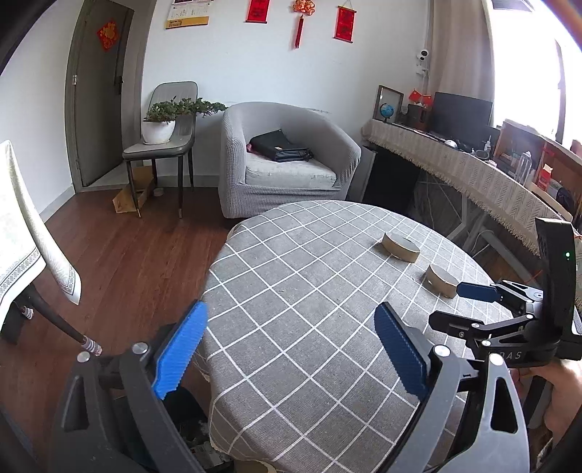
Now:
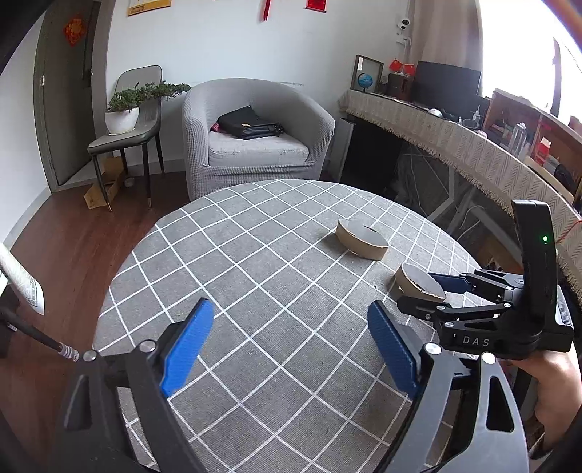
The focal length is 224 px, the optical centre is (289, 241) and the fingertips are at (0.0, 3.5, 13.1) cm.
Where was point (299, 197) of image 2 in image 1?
[350, 214]
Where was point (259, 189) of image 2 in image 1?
[319, 206]
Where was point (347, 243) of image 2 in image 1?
[391, 249]
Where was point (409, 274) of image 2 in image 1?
[436, 272]
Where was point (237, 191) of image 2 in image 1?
[303, 207]
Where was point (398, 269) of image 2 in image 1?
[428, 268]
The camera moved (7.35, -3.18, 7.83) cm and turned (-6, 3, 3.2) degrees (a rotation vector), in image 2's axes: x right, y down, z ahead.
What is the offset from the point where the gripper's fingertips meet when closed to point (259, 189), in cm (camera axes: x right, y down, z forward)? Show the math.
Same point in image 1: (319, 206)
Lens distortion: small
Corrected for the turn = (319, 206) rotated by (6, -3, -3.2) degrees = (305, 180)
Disparity in x = 305 − 259 = 46 px
Pixels from centre = 305 − 289 = 16 px
Depth = (focal length × move right − pixels from centre × move ahead) ÷ disparity = (224 × 7.35 − 16 × 7.83) ÷ 46 = (1646.4 − 125.28) ÷ 46 = 1521.12 ÷ 46 = 33.1 cm
Right of the camera ≈ -4.5 cm
Down from the camera ≈ -7.9 cm
Offset = (right, down, depth) − fingertips = (-4.5, -7.9, 33.1) − (0.0, 3.5, 13.1) = (-4.5, -11.4, 20.0) cm
Between the fingers? no
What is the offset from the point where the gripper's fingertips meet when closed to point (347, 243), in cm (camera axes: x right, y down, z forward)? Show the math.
Same point in image 1: (391, 249)
Lens distortion: too large to triangulate
Depth ≈ 24.8 cm
Right of the camera ≈ 6.6 cm
Down from the camera ≈ 0.2 cm
Offset = (right, down, depth) − fingertips = (6.6, 0.2, 24.8) − (0.0, 3.5, 13.1) = (6.6, -3.3, 11.7) cm
Between the fingers? no
